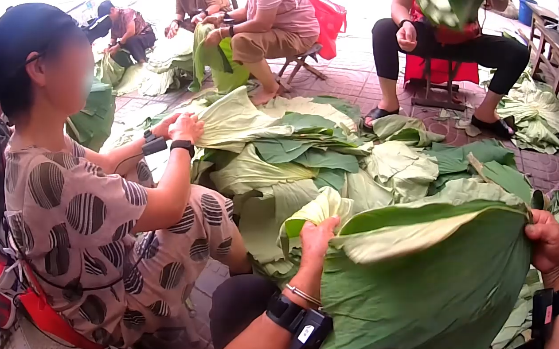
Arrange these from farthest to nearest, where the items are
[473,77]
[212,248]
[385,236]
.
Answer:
[473,77] > [212,248] > [385,236]

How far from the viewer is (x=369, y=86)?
1.43 meters

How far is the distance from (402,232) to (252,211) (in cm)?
56.3

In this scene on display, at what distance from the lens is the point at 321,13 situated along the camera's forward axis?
1334 mm

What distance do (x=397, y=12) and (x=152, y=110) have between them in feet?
5.34

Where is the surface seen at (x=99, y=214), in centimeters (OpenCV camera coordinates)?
(-28.1, 6.8, 35.6)

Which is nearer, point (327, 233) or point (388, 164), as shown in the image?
point (327, 233)

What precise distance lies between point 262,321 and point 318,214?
0.609ft

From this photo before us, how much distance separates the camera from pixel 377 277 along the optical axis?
261 millimetres

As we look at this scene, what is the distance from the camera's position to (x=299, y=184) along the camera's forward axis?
760 millimetres

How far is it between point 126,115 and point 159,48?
1.827 ft

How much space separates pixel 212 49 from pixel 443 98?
1.27 m

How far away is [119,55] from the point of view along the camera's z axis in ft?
6.81

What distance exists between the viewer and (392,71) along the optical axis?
1047mm

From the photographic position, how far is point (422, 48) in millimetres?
1105

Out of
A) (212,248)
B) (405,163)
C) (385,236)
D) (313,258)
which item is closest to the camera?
(385,236)

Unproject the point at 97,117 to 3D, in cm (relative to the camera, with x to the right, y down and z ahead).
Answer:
(-88.6, -26.8, 109.2)

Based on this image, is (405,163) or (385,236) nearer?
(385,236)

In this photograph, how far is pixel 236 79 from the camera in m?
1.52

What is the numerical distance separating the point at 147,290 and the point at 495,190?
0.96 meters

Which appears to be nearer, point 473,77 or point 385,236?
point 385,236

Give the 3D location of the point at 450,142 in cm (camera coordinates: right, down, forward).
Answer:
(75.8, -12.8, 102.6)

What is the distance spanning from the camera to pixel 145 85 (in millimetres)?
1993
